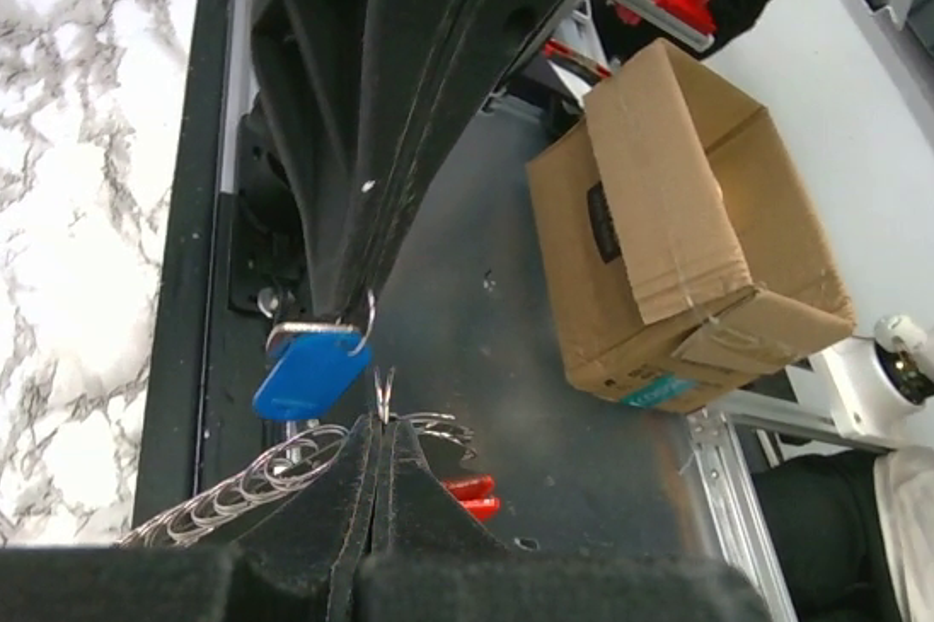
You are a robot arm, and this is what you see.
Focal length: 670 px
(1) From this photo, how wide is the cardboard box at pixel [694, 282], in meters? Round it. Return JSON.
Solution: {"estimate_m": 0.28}
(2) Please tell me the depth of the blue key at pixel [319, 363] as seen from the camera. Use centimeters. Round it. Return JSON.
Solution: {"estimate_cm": 18}
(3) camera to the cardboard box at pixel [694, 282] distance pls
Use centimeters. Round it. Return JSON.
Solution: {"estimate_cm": 51}
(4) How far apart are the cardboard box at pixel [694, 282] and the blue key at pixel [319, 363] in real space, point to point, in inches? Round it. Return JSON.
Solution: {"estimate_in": 16}
